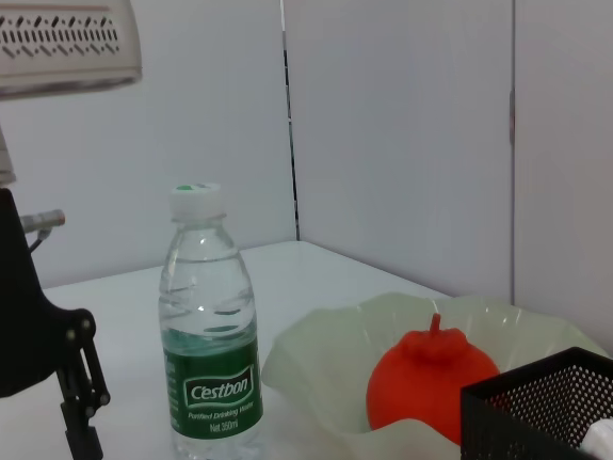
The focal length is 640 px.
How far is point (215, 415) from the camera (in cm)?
38.8
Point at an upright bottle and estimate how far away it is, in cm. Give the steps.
Pixel: (210, 328)
Edge pixels: (160, 329), (256, 322)
Size in pixels = √((256 - 160)² + (329 - 322)²) = 96 px
Physical size ≈ 5.8 cm
Depth = focal length · physical size / size in pixels = 640 · 5.8 / 96 = 38.7 cm
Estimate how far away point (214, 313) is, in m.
0.38
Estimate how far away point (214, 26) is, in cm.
87.8
